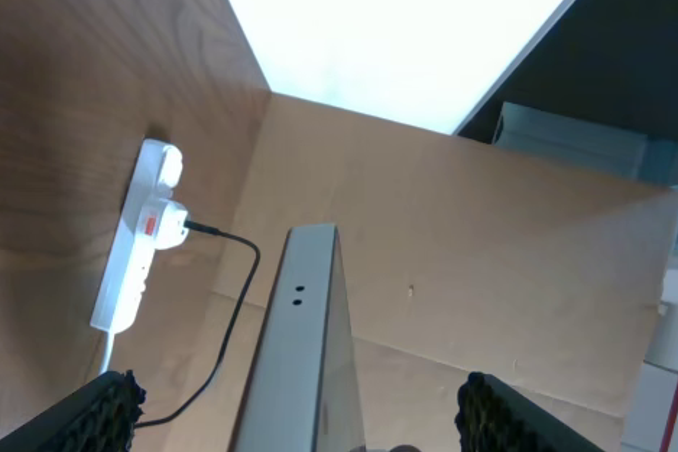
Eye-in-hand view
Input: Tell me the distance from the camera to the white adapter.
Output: I'd estimate 46.3 centimetres.
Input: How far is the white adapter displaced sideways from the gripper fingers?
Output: My estimate is 14.8 centimetres left.
